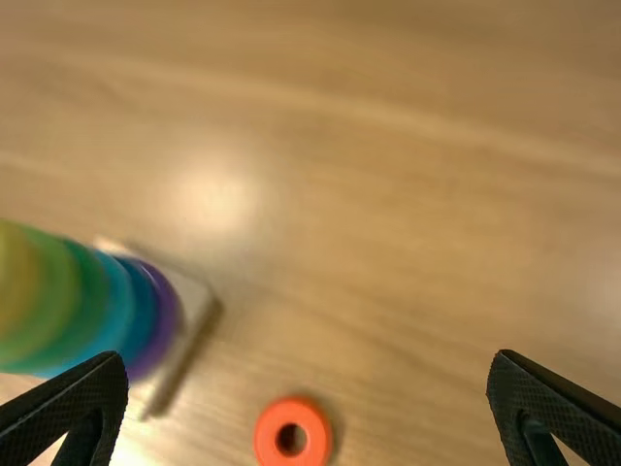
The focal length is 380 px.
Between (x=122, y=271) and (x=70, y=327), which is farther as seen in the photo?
(x=122, y=271)

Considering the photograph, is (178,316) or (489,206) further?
(489,206)

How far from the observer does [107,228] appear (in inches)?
10.73

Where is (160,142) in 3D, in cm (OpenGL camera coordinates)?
(-11.3, 7.3, -29.6)

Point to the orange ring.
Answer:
[292, 433]

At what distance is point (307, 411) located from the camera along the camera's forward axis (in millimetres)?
205

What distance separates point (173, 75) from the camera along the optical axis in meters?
0.319

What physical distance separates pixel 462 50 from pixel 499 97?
5.3cm

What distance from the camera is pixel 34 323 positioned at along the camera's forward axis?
0.457ft

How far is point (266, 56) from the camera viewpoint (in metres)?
0.320

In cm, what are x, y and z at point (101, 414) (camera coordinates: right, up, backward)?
(-4.6, -4.1, -8.5)

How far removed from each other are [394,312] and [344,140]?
0.435ft

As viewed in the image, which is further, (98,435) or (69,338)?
(69,338)

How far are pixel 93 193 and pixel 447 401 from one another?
284mm

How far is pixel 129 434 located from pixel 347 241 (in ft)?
0.594

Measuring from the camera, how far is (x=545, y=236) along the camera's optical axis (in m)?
0.253

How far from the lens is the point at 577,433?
6.4cm

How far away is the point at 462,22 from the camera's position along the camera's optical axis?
0.321 meters
